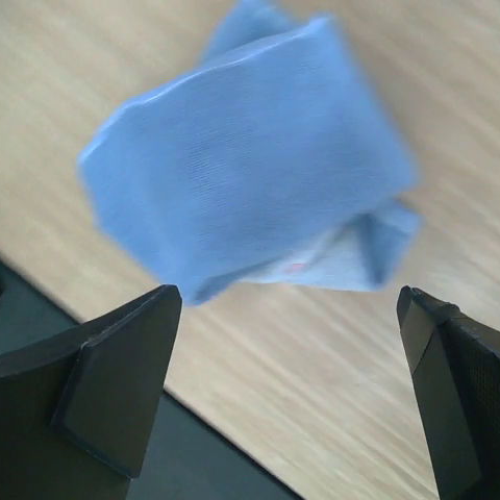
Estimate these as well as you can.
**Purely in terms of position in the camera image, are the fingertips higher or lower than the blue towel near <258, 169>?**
lower

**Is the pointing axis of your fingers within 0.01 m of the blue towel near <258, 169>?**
no

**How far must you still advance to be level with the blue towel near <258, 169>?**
approx. 0.089 m

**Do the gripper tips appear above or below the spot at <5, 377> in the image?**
above

